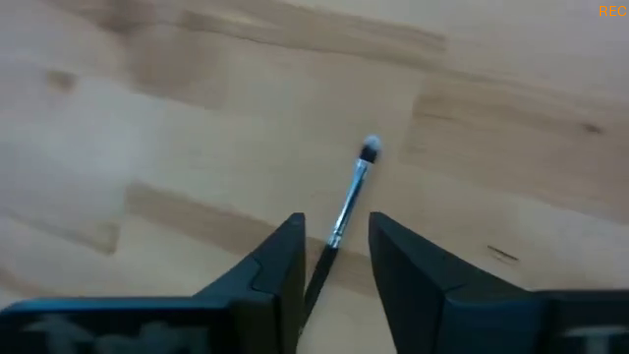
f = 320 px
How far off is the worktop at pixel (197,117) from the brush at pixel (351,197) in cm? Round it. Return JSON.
{"value_cm": 8}
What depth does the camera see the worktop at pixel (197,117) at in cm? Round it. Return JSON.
{"value_cm": 16}
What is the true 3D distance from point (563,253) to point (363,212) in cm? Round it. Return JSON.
{"value_cm": 8}
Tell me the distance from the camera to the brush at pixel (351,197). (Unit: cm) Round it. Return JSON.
{"value_cm": 14}
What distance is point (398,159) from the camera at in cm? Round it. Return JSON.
{"value_cm": 14}
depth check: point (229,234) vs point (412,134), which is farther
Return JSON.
{"value": "point (229,234)"}
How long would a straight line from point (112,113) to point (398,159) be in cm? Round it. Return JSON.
{"value_cm": 15}
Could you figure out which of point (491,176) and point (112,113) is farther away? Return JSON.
{"value": "point (112,113)"}
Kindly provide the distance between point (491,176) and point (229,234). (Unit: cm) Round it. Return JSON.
{"value_cm": 12}
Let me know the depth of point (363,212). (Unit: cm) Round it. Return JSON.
{"value_cm": 14}
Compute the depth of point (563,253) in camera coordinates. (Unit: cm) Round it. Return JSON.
{"value_cm": 13}
